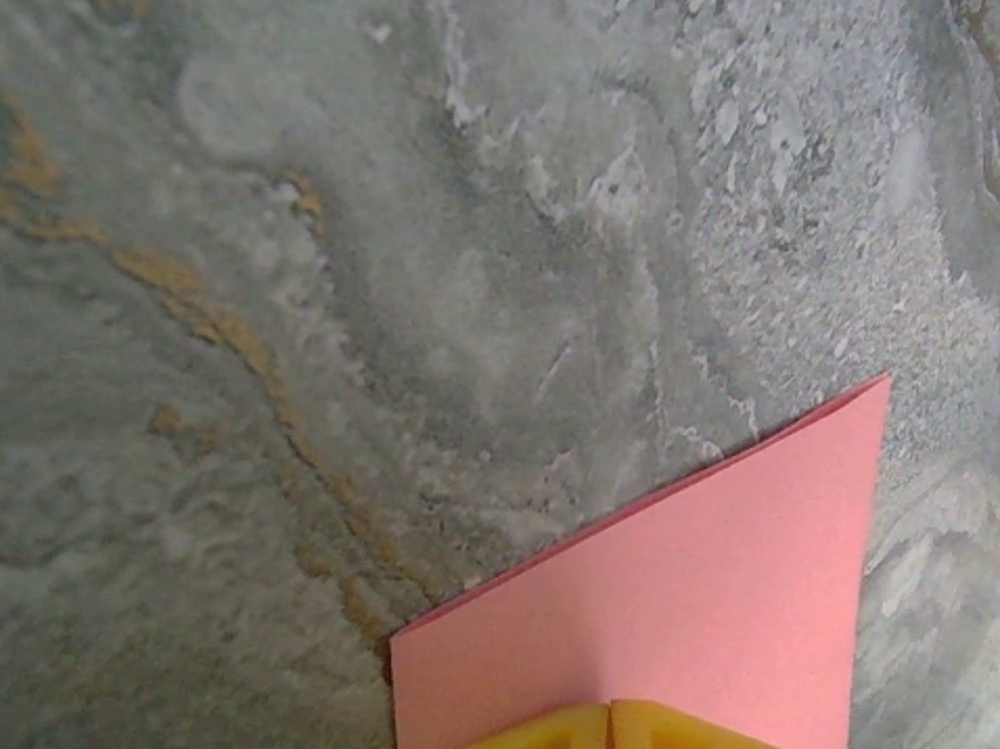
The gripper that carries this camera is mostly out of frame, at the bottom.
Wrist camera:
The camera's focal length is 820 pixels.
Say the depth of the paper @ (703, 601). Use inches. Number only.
4.2
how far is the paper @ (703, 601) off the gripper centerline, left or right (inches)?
right by 0.5
